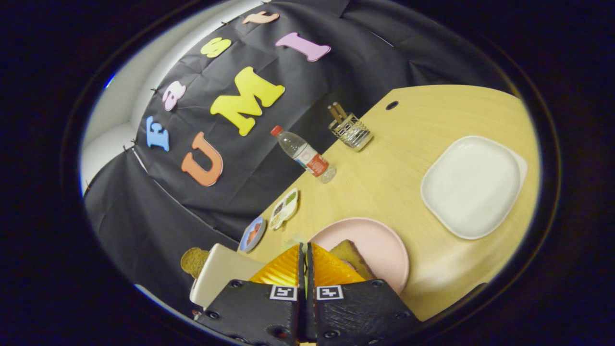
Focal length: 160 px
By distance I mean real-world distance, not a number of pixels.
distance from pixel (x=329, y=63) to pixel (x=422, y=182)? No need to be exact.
Straight line: 80 cm.
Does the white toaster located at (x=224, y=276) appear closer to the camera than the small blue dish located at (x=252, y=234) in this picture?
Yes.
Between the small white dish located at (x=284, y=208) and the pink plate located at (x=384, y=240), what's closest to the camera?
The pink plate is in front.
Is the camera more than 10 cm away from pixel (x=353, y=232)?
Yes.
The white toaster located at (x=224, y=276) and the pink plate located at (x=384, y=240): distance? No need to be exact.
About 30 cm.
